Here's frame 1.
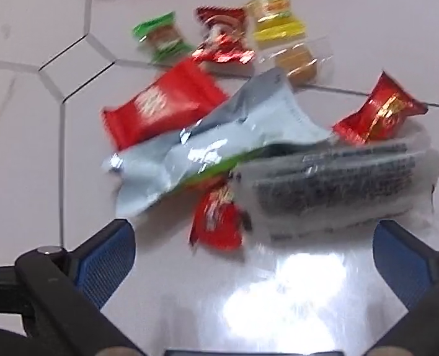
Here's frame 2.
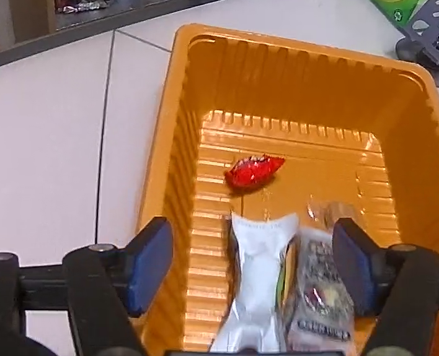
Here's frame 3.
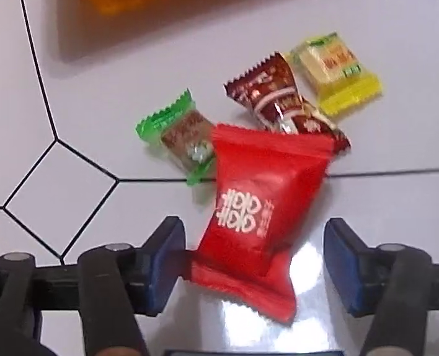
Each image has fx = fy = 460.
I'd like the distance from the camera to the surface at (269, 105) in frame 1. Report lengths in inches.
Around 9.7 inches.
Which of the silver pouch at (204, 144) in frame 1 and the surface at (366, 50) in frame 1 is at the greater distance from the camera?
The surface at (366, 50) in frame 1 is further away.
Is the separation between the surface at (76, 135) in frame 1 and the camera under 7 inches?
no
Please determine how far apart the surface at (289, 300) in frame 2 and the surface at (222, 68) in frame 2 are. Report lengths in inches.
Somewhere around 7.2 inches.
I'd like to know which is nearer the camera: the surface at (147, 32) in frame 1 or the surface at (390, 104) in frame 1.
Closer: the surface at (390, 104) in frame 1
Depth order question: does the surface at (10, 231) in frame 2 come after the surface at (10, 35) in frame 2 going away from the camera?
no
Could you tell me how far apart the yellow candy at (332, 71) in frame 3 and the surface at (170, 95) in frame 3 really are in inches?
That's roughly 3.1 inches.
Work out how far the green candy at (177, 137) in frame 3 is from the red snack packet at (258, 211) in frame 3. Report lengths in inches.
Around 2.1 inches, point to point.
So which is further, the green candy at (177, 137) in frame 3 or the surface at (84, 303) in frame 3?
I think the green candy at (177, 137) in frame 3.
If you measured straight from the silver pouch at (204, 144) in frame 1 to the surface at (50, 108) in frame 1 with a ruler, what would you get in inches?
Roughly 5.1 inches in a straight line.
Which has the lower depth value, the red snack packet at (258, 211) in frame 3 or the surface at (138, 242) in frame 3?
the red snack packet at (258, 211) in frame 3
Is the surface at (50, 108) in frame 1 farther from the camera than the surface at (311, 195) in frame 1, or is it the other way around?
The surface at (50, 108) in frame 1 is the more distant one.
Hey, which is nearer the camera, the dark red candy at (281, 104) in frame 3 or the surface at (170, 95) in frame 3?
The dark red candy at (281, 104) in frame 3 is in front.
